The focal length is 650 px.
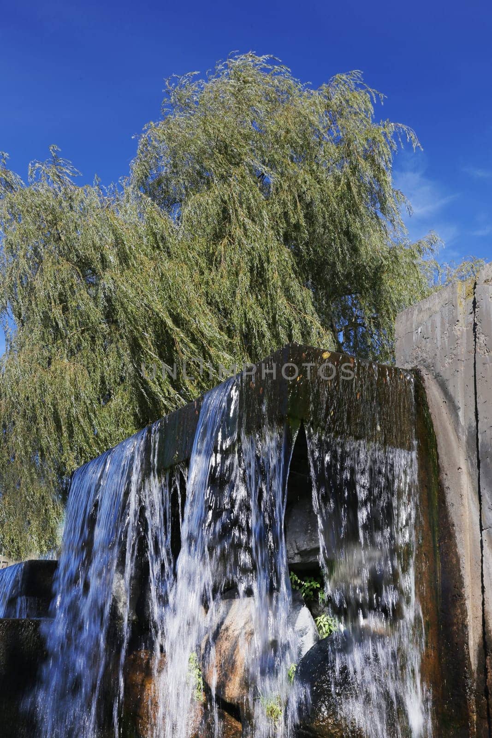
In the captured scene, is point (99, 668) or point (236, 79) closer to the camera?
point (99, 668)

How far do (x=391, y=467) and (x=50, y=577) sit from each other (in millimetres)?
3724

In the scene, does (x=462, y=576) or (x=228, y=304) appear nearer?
(x=462, y=576)

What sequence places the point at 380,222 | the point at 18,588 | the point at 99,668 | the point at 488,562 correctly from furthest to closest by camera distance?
the point at 380,222 > the point at 18,588 > the point at 99,668 > the point at 488,562

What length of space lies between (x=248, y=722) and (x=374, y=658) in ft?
3.98

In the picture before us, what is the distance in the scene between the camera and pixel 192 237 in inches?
334

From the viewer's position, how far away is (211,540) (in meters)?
3.95

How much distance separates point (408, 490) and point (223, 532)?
1.35m

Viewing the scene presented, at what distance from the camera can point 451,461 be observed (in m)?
2.96

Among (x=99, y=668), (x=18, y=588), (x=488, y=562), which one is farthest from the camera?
(x=18, y=588)

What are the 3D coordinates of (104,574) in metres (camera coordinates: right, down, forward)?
(-1.02, 1.47, 4.69)

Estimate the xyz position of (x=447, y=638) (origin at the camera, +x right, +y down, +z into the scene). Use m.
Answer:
(0.85, 1.13, 2.75)

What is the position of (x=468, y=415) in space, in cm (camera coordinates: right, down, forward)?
(100, 21, 294)

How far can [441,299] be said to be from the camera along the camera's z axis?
3186 mm

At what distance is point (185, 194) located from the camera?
30.7 ft

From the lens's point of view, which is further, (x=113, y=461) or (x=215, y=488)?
(x=113, y=461)

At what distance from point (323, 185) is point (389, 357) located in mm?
2600

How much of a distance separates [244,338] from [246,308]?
36 cm

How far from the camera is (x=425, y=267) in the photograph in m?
10.7

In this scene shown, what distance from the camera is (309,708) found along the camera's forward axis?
2.84 metres

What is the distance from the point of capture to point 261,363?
11.0 feet

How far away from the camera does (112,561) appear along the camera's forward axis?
4.66 metres

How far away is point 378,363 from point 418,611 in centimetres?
115
